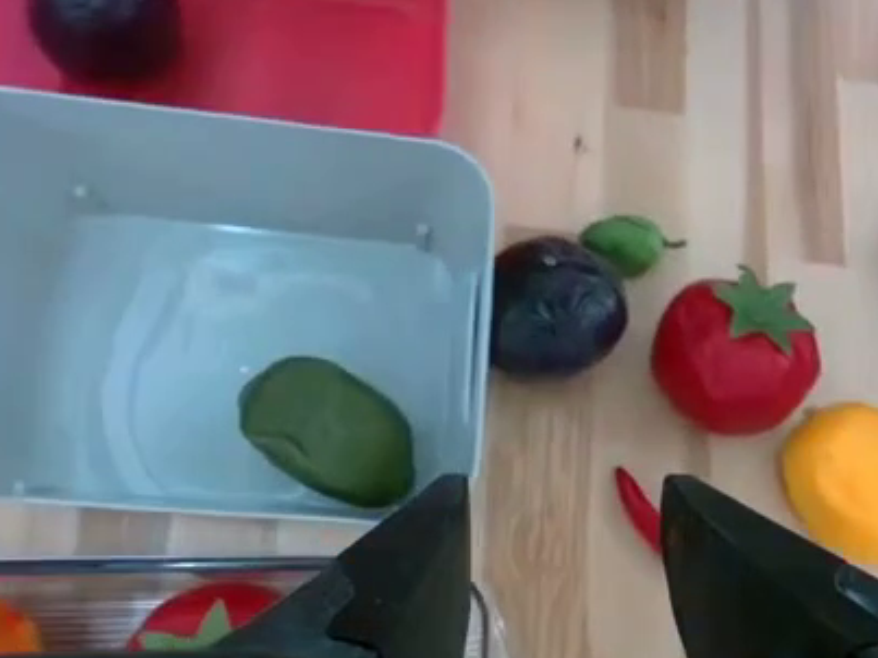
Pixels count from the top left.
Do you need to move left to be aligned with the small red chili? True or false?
false
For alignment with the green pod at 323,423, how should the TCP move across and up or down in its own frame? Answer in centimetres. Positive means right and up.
(-7.6, -4.5)
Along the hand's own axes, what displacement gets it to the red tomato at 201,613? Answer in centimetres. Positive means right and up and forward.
(-11.4, -10.0, 10.4)
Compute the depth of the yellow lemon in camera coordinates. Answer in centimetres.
28.7
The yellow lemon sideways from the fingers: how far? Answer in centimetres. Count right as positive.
13.4
